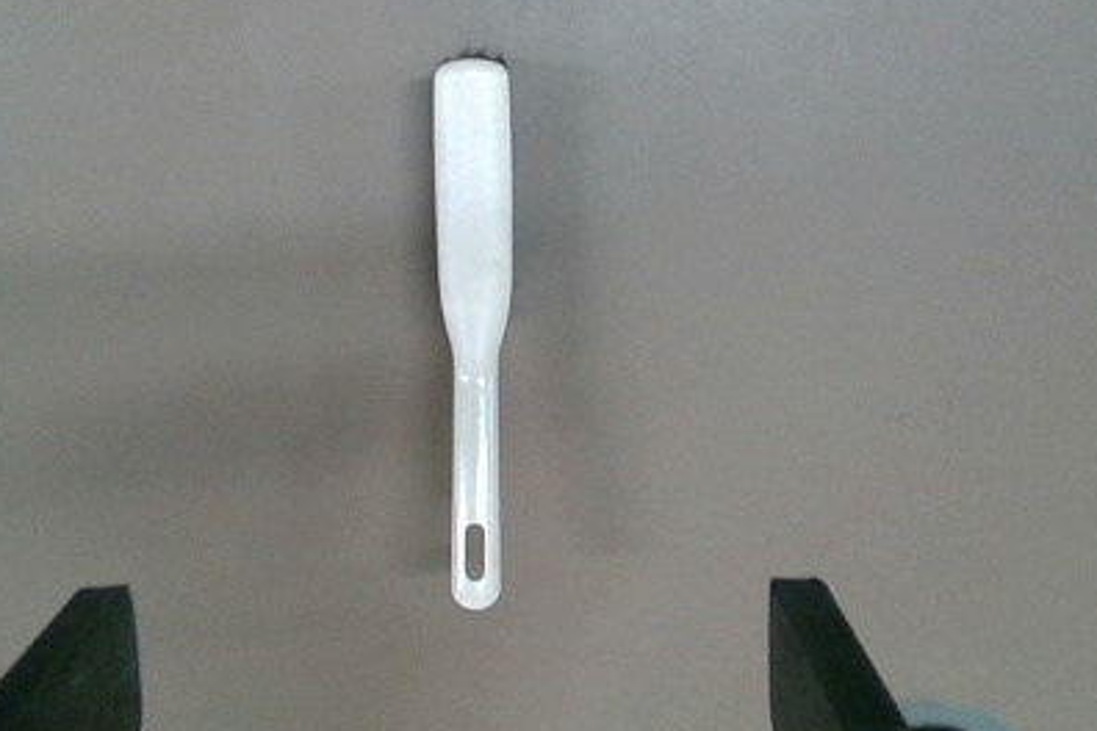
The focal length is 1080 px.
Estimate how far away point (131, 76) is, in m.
0.589
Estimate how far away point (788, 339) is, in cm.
60.6
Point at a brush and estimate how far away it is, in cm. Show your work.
Position in the image: (472, 319)
Edge pixels: (472, 56), (472, 610)
Span in pixels = 610 - 56 = 554 px
Real span ~ 27.8 cm
Distance = focal length * real span / span in pixels = 1080 * 27.8 / 554 = 54.2 cm
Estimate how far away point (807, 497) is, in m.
0.617
